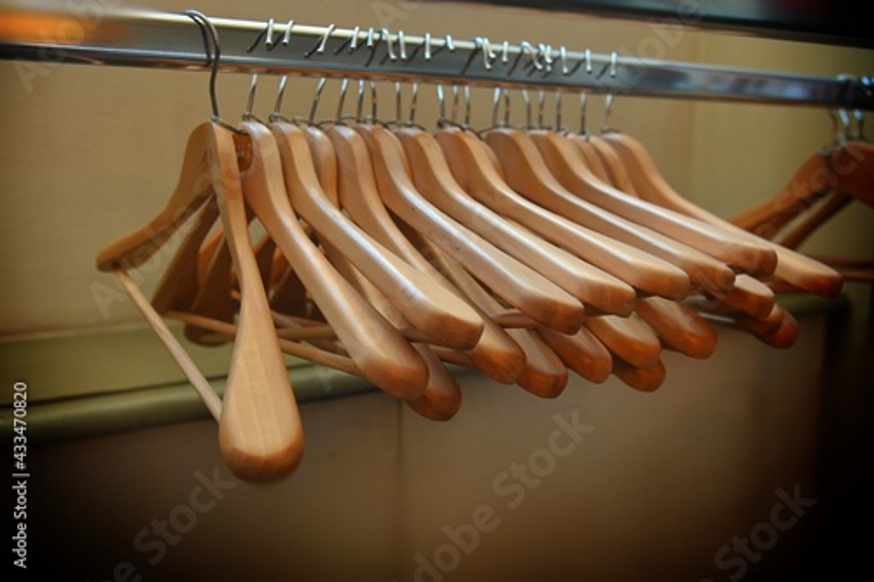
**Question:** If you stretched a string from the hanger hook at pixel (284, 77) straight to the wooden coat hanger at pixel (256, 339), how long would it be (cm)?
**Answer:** 26.3

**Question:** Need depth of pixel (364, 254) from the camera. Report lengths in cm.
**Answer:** 76.5

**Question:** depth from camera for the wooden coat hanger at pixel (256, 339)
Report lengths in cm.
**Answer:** 72.1

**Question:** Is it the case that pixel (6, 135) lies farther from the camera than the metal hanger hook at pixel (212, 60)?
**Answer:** yes

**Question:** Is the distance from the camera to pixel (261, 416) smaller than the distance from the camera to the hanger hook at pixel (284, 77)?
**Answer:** yes

